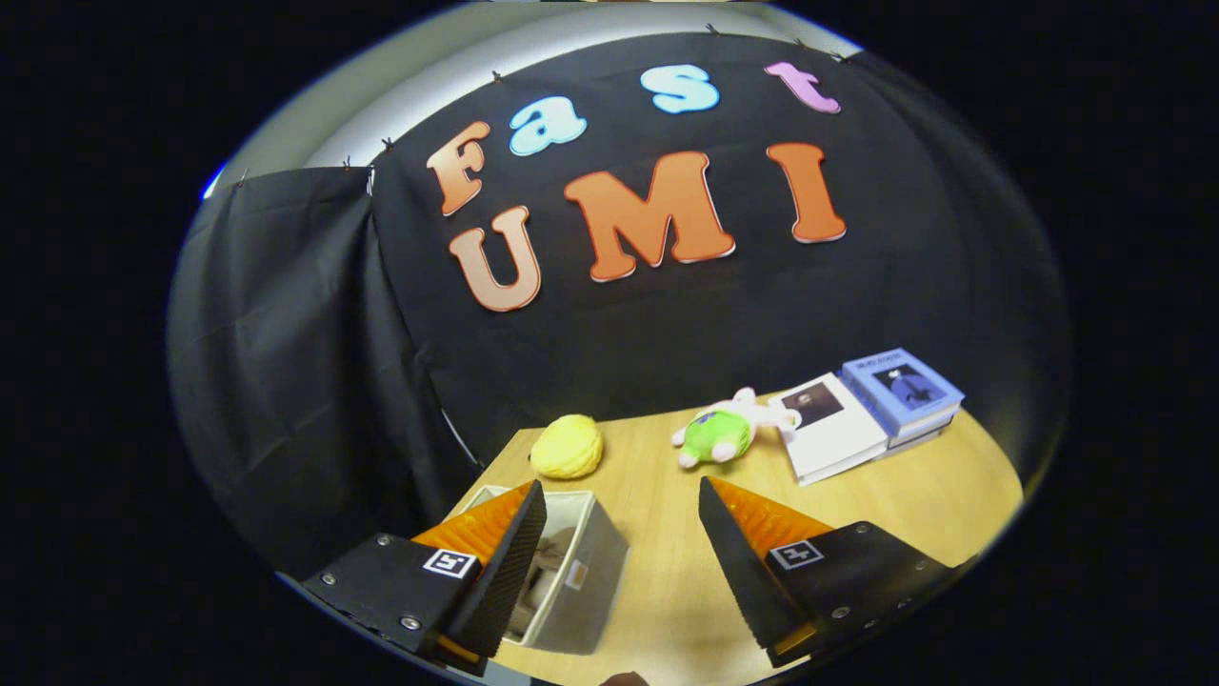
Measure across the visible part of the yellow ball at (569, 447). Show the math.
True size: about 15.0 cm
Edge pixels: (531, 447), (604, 447)
Size in the image = 604 - 531 = 73 px
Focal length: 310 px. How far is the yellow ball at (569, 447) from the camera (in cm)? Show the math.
Depth = focal length * true size / size in the image = 310 * 15.0 / 73 = 63.7 cm
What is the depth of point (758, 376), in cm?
75.0
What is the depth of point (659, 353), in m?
0.798
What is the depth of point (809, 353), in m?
0.693
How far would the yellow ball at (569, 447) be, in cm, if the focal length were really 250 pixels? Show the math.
Depth = focal length * true size / size in the image = 250 * 15.0 / 73 = 51.4 cm
